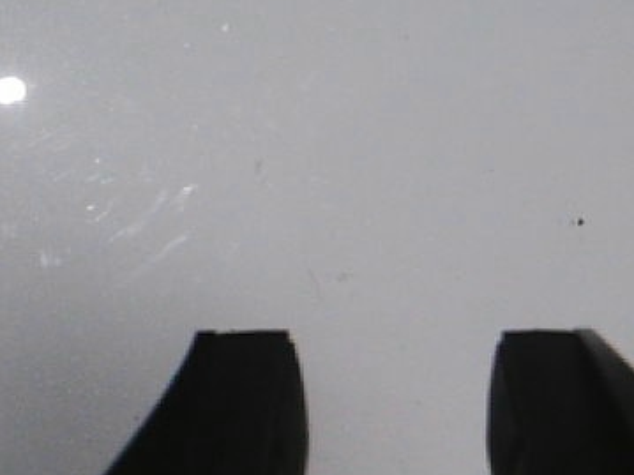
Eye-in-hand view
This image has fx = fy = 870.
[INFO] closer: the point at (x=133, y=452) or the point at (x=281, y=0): the point at (x=133, y=452)
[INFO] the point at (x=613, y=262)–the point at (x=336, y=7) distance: 18.1 cm
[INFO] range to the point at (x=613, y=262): 39.1 cm
